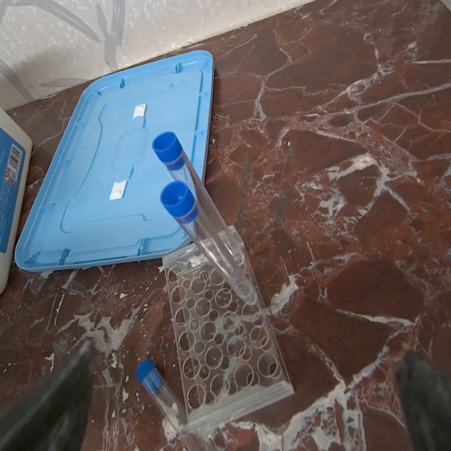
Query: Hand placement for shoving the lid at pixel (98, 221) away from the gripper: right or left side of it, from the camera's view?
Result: Right
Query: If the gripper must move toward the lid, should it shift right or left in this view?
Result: Left
